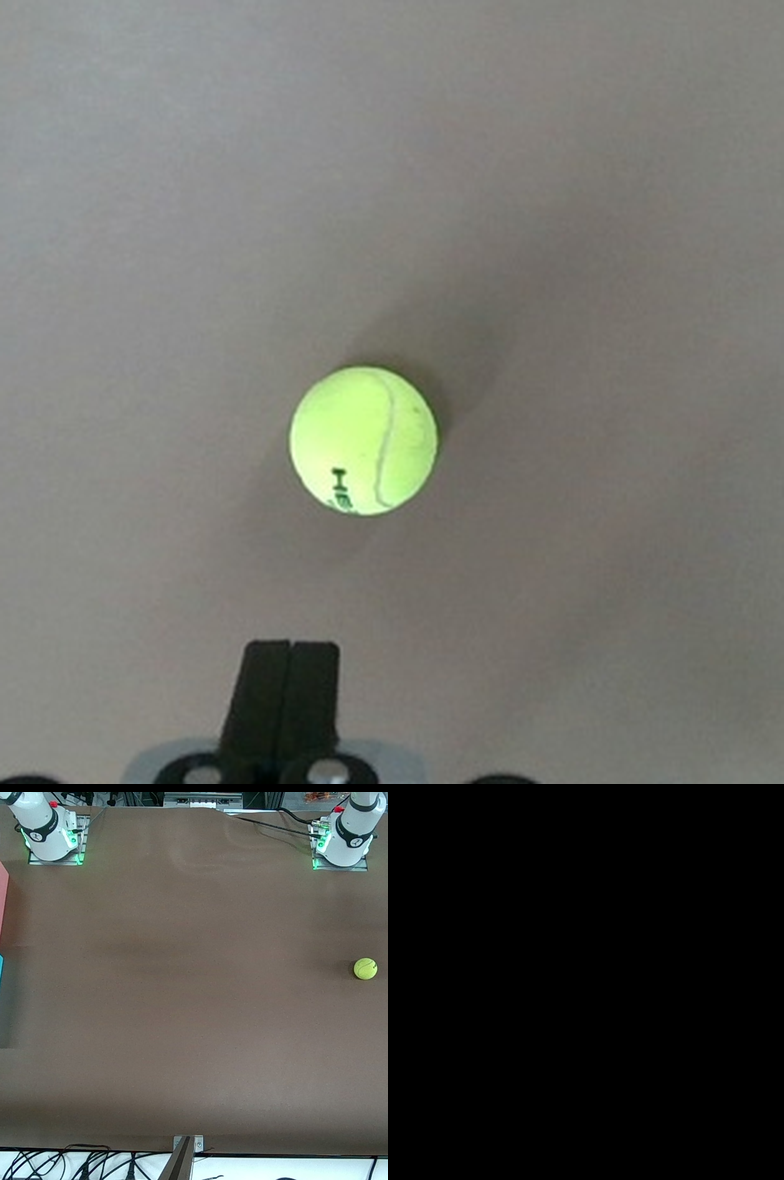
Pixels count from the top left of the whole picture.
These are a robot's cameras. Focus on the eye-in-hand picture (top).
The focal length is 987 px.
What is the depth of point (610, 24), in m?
0.450
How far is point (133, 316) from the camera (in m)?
0.465
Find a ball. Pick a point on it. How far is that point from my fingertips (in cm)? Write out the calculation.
Where the fingertips would meet: pixel (288, 697), depth ≈ 16.4 cm
Ball: pixel (366, 443), depth ≈ 42.5 cm
Forward = object depth - fingertip depth = 42.5 - 16.4 = 26.1 cm
Right of the fingertips ≈ 1.7 cm
Down from the fingertips ≈ -1.2 cm
Total distance = √(forward² + right² + down²) = √(26.1² + 1.7² + (-1.2)²) = 26.2 cm
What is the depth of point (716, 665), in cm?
52.0
